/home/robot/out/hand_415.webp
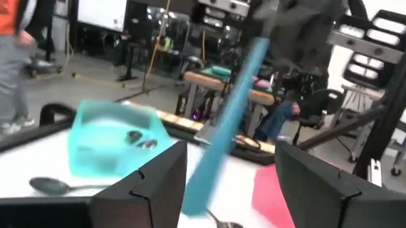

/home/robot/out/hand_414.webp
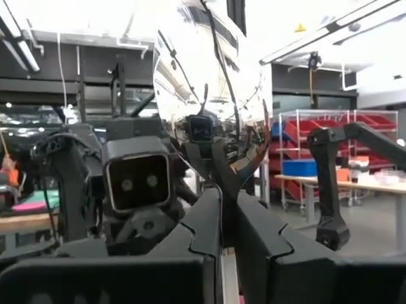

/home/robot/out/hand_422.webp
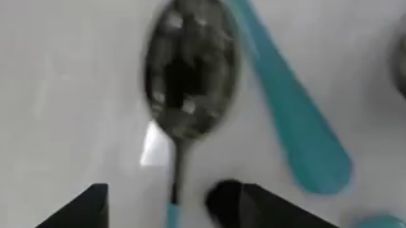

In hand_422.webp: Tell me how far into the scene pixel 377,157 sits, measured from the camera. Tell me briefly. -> About 0.5 feet from the camera.
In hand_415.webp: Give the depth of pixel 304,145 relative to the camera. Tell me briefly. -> About 1.9 feet from the camera.
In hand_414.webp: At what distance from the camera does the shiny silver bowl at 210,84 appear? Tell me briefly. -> Maybe 0.3 feet.
